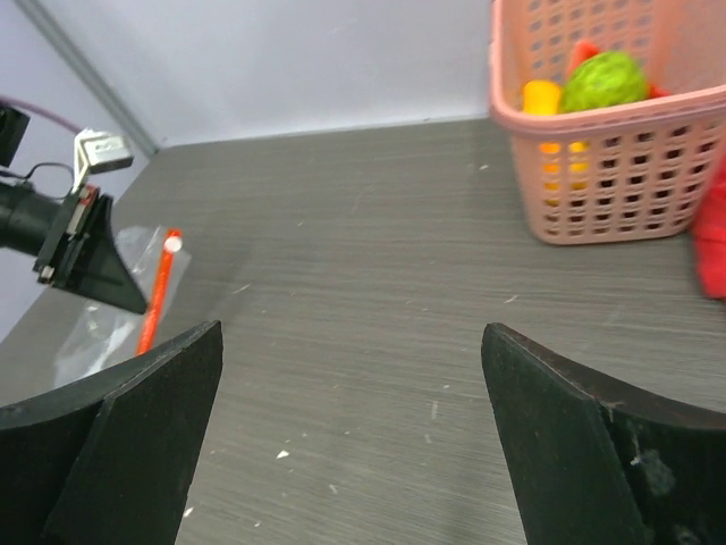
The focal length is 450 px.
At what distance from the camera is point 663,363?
1.196 feet

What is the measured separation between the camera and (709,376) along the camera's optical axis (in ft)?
1.14

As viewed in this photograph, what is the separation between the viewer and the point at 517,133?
0.35 m

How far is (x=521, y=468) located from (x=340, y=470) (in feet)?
1.05

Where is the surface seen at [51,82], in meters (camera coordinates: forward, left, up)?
(0.804, 0.557, 0.356)

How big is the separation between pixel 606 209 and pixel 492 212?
14.2 cm

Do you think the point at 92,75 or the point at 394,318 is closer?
the point at 394,318

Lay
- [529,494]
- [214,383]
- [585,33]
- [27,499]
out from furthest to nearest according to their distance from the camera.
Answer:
[585,33] → [214,383] → [529,494] → [27,499]

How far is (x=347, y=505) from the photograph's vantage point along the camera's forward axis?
0.38 meters

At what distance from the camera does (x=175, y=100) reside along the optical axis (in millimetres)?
863

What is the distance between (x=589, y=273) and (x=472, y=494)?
239 mm

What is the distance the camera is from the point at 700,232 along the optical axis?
0.39 m

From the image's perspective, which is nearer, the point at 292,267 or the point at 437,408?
the point at 437,408

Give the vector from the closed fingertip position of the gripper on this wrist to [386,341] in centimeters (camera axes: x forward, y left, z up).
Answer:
(32.0, -3.3, -4.9)

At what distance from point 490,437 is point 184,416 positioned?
32.1 cm

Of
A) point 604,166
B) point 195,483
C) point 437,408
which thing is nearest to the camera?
point 604,166

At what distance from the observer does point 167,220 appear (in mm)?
763

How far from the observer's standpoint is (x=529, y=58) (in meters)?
0.53

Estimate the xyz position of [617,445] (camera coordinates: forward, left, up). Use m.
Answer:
(0.072, -0.043, -0.027)

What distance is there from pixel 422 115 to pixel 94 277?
1.677 feet

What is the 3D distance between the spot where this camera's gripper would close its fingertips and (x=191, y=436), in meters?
0.06

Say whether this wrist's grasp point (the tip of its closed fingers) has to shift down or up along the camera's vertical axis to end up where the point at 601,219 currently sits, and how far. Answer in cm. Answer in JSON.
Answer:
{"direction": "up", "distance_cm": 7.2}

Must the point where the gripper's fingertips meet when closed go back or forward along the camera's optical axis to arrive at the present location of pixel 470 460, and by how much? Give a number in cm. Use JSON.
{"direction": "forward", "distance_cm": 22.2}

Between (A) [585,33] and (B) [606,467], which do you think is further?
(A) [585,33]

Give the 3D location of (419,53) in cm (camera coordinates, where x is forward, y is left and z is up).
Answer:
(62.5, -8.8, 31.5)

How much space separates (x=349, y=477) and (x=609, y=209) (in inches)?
13.21

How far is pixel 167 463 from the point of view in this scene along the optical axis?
10.7 centimetres
